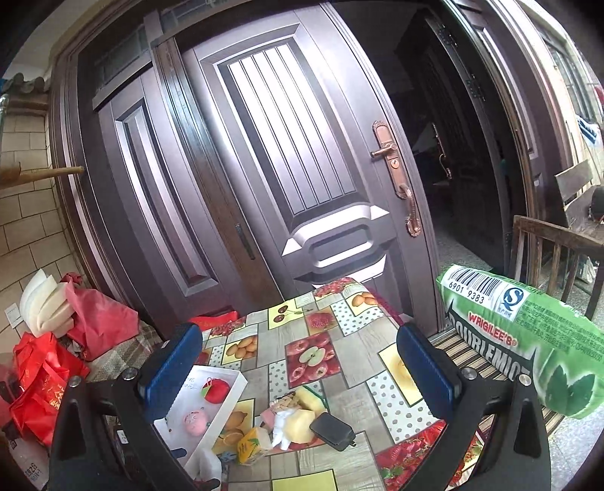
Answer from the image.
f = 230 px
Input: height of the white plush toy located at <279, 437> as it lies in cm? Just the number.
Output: 5.8
